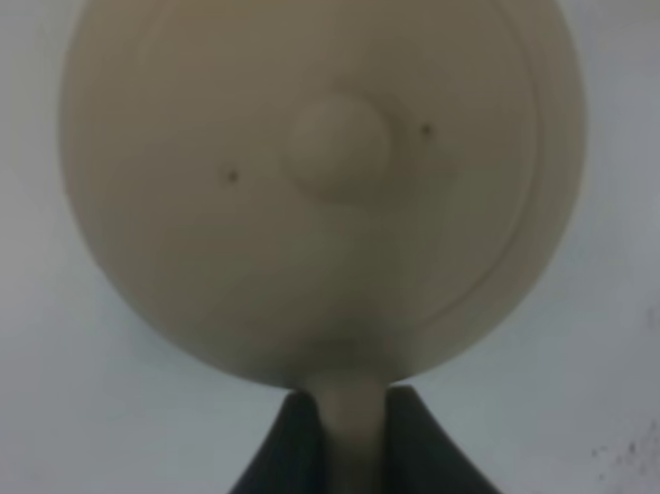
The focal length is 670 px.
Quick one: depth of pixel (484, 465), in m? Roughly 0.211 m.
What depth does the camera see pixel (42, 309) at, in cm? Depth: 18.2 cm.
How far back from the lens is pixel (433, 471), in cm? Estimated at 8.8 cm.
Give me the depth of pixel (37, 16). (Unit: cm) Somewhere near 17.3 cm.
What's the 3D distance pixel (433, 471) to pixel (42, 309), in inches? Somewhere around 5.2 in.
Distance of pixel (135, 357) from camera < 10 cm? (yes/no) No.
